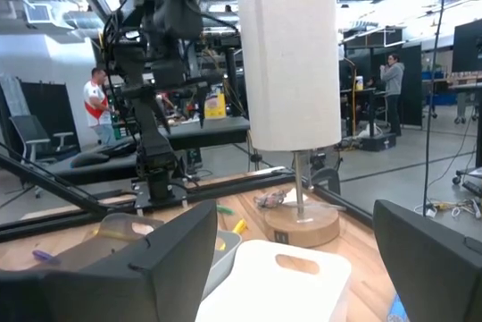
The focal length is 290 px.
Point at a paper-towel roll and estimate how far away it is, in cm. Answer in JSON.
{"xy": [288, 34], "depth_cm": 38.9}
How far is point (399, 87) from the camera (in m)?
4.534
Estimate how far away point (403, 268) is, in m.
0.087
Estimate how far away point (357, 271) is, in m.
0.419
